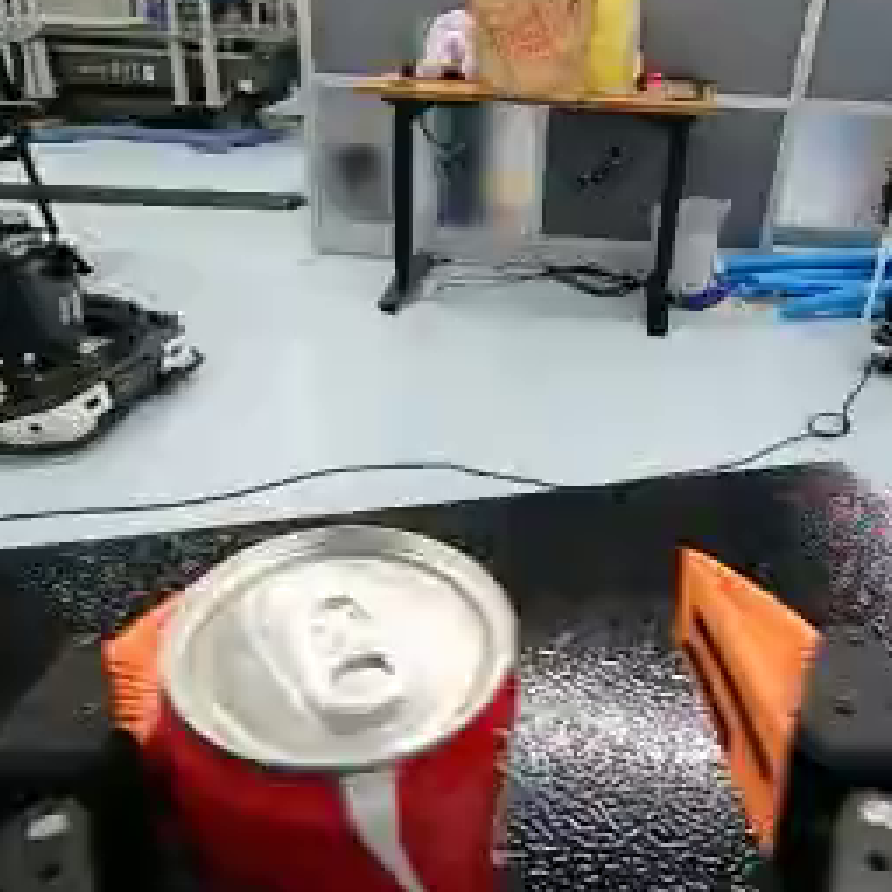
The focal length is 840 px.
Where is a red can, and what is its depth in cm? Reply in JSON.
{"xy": [285, 788], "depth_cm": 11.7}
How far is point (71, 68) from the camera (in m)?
5.137
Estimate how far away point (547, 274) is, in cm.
317.8
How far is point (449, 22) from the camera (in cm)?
243.8
